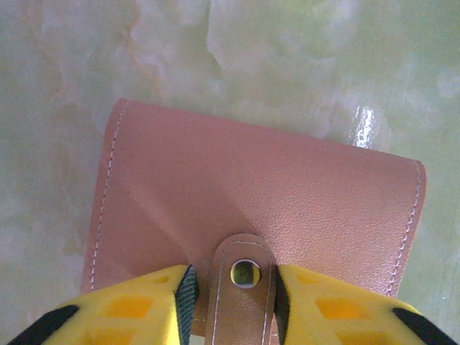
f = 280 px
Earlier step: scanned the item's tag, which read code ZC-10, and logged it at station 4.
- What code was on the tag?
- ZC-10
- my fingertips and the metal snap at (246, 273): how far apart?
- approximately 0.010 m
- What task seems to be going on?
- The gripper seems to be grasping the wallet's strap, perhaps to open or close it.
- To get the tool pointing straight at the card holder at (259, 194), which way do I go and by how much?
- 0.008 m to the right; 0.023 m up
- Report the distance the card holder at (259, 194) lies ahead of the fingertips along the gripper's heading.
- approximately 0.006 m
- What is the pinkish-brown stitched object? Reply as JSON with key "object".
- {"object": "wallet"}
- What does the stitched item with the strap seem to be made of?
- Leather or imitation leather
